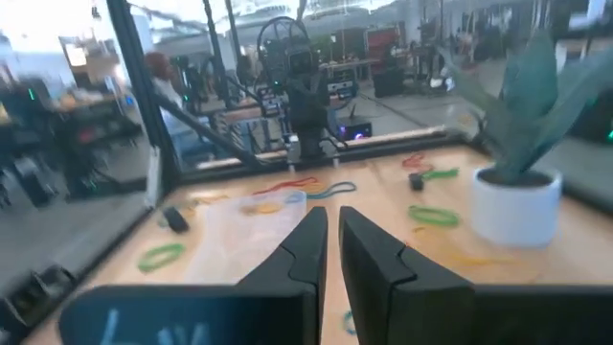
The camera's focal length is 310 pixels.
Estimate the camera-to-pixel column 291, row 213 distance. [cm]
54.6 centimetres.
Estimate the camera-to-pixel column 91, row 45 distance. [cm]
253.7 centimetres.
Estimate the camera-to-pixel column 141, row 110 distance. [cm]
69.6 centimetres.
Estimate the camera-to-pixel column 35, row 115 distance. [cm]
222.2 centimetres.
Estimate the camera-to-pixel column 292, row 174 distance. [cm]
73.0 centimetres.
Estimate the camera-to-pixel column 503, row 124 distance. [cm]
33.9 centimetres.
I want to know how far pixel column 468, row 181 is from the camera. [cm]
55.7 centimetres.
